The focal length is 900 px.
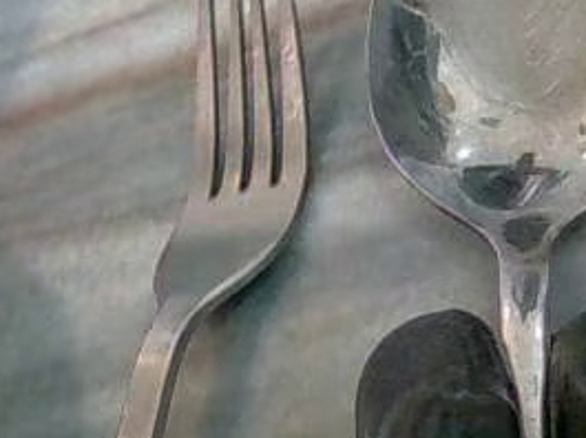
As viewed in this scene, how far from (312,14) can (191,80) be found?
0.078ft

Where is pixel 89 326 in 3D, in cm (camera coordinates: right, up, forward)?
(-2.9, -1.6, 13.5)

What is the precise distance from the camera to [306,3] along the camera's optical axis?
15.6cm

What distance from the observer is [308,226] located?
12.5cm

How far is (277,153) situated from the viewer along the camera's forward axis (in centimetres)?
13.7

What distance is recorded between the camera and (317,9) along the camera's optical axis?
153 mm

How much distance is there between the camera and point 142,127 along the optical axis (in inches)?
6.26

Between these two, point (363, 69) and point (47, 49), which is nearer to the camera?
point (363, 69)

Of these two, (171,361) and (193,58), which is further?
(193,58)

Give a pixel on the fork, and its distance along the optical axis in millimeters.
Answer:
(222, 202), 135 millimeters

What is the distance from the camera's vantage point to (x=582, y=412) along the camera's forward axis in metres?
0.079

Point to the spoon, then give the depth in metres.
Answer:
(516,14), 0.120 metres

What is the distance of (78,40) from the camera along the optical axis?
0.620 feet

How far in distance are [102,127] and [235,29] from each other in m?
0.029

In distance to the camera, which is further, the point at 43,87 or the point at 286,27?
the point at 43,87

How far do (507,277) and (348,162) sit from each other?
30 millimetres

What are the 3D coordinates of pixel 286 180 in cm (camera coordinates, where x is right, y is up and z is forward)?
(-0.1, 0.6, 13.2)

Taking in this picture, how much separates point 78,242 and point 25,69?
0.192ft

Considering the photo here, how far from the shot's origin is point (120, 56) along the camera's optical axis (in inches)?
6.97
